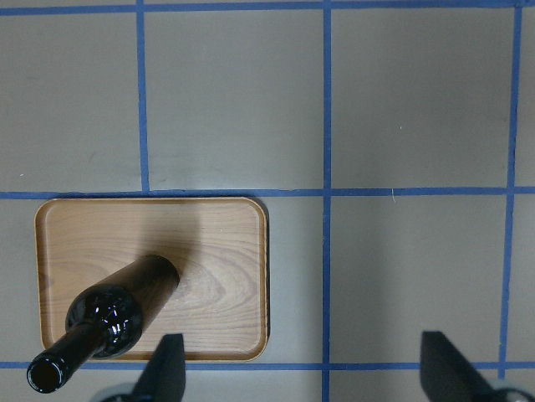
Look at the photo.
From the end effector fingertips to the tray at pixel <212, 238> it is 374 mm.
